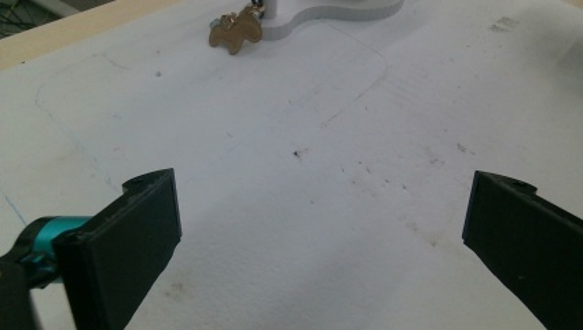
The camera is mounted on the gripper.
> What is the depth value of the small brown horse-shaped charm at (235, 32)?
approximately 29.9cm
> depth check: the spot at (107, 85) vs the spot at (550, 33), which is farther
the spot at (550, 33)
> What distance separates the spot at (255, 65) from the camera?
approximately 29.7cm
> Find the distance between the spot at (413, 198) and the camera.
approximately 22.7cm
> Say how far the spot at (538, 81) is from the small brown horse-shaped charm at (235, 32).
approximately 32.7cm
> Estimate depth: the spot at (245, 65).
approximately 29.6cm
